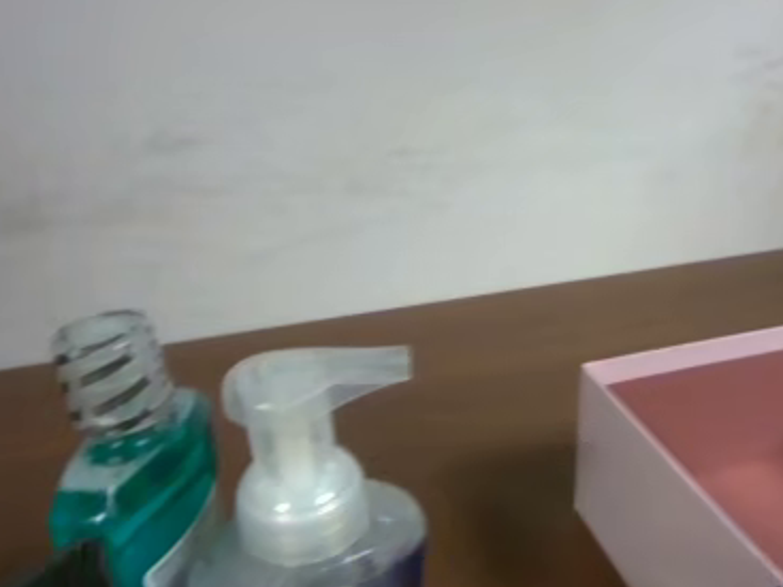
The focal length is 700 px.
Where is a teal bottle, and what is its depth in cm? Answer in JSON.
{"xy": [122, 517], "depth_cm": 21.9}
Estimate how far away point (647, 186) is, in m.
0.673
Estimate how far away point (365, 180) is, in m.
0.596
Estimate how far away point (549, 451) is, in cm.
44.2
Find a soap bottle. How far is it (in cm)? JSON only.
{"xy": [306, 579], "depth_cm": 22.0}
